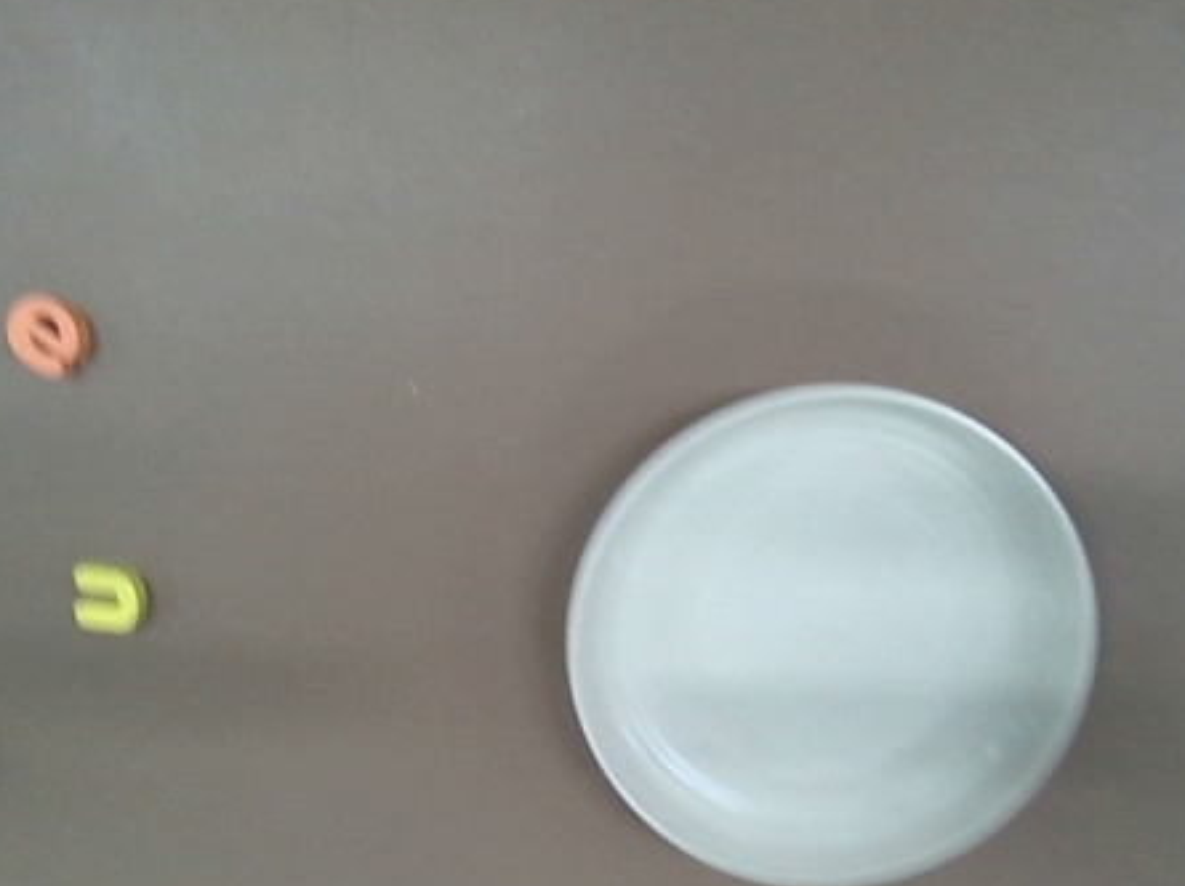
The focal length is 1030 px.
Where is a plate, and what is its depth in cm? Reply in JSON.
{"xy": [832, 610], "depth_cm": 40.2}
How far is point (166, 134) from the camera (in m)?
0.36
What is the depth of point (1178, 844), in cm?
43.4
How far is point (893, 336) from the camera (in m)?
0.38
